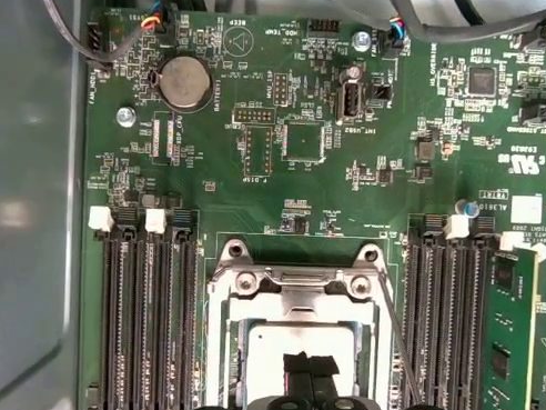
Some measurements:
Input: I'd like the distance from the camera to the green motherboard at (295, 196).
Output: 7.1 in
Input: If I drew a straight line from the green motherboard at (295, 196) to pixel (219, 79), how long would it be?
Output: 2.2 in
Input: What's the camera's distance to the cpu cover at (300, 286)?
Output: 6.9 in
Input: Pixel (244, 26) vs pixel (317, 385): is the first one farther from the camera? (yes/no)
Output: yes
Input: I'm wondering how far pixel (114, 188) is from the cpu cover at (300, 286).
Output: 3.3 in
